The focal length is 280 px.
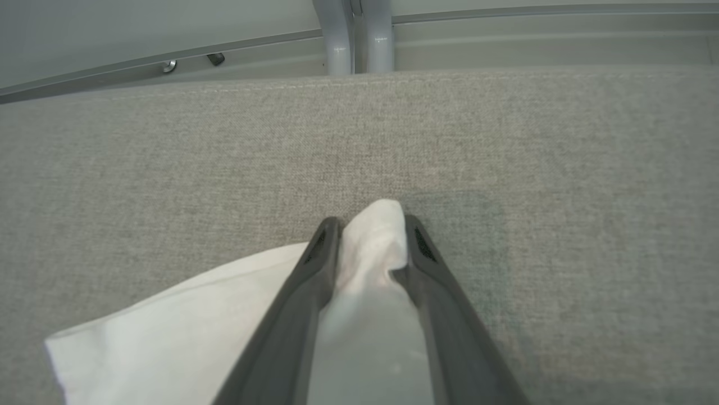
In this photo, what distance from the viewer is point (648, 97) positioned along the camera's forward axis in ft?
0.34
